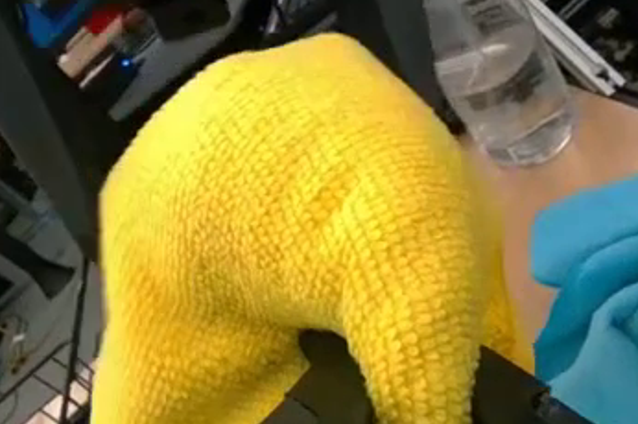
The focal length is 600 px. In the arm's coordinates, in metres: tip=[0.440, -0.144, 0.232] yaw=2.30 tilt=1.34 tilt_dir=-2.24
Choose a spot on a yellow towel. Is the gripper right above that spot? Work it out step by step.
Yellow towel: at (421, 399)
Spot straight below the gripper: (403, 356)
Gap right in the picture ~ 0.011 m
Gap up in the picture ~ -0.026 m
Picture right, in the arm's axes = (cos(yaw), sin(yaw)) = (cos(2.30), sin(2.30)) = (-0.666, 0.746)
Picture up, in the arm's axes = (-sin(yaw), cos(yaw)) = (-0.746, -0.666)
Move = gap right * picture right + gap up * picture up = 0.011 * (-0.666, 0.746) + (-0.026) * (-0.746, -0.666) = (0.012, 0.026) m
Goal = tip + move = (0.440, -0.144) + (0.012, 0.026) = (0.452, -0.118) m
Distance to move = sqrt(0.012**2 + 0.026**2) = 0.029 m
Lined up (within 0.02 m)? 0.029 >= 0.02, so no
